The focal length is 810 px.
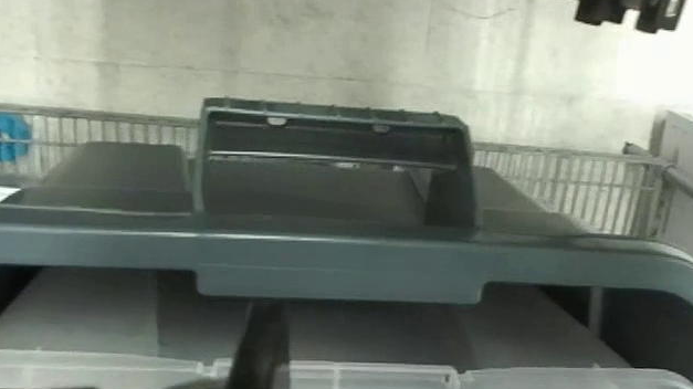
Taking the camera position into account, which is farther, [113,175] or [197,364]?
[113,175]

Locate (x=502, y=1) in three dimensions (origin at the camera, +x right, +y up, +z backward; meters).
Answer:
(0.250, 0.308, -1.315)

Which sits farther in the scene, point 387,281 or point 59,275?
point 59,275

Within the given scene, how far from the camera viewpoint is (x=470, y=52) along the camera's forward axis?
1338mm

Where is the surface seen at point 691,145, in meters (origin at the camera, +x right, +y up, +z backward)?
(0.548, 0.078, -1.283)

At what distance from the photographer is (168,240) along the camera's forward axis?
0.344m

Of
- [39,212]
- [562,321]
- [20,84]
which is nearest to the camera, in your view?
[39,212]

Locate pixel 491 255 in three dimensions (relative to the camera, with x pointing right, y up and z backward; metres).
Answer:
(0.065, -0.028, -0.361)

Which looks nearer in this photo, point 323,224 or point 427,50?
point 323,224

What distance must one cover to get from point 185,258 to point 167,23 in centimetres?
100.7

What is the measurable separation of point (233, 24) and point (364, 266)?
1003 millimetres

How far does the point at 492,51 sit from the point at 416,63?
127mm

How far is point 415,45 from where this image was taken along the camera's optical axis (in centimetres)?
132.7

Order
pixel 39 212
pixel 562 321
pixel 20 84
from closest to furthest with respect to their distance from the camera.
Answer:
pixel 39 212 < pixel 562 321 < pixel 20 84

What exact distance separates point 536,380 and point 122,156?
1.006 feet

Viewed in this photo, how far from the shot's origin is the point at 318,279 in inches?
13.91

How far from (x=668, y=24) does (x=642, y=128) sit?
2.989 ft

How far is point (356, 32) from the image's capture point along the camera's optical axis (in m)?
1.313

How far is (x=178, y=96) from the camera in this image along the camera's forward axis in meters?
1.326

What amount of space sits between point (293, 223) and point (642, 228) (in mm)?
1183

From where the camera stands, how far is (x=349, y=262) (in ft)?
1.159

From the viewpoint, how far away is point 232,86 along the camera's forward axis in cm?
132.8

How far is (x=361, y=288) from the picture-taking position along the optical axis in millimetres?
357
